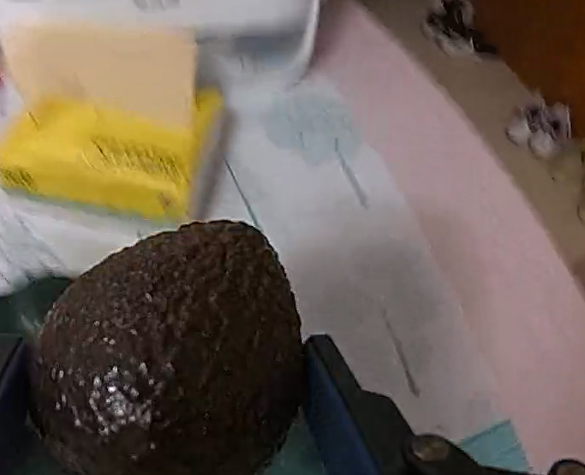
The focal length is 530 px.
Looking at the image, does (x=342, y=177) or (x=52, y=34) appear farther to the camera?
(x=342, y=177)

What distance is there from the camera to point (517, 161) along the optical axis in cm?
152.7

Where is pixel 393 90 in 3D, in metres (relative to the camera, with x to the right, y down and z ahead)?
(0.095, -0.129, 0.454)

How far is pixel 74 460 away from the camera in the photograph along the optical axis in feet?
0.300

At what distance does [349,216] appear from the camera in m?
0.358

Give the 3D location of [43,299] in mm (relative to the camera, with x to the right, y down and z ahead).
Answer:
(-134, 35, 261)

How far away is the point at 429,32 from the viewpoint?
1876mm

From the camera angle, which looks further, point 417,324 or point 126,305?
point 417,324

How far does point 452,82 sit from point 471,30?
1.312ft

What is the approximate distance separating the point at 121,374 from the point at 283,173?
293 millimetres

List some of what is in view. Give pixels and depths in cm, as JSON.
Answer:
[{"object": "dark avocado", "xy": [167, 371], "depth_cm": 9.3}]

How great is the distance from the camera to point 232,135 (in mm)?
390

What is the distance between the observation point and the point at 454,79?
173.2 centimetres

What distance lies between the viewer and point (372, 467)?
86mm

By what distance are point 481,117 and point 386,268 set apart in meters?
1.466

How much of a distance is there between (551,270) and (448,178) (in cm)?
10.7

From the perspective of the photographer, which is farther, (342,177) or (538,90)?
(538,90)

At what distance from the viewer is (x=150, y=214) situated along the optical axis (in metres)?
0.305
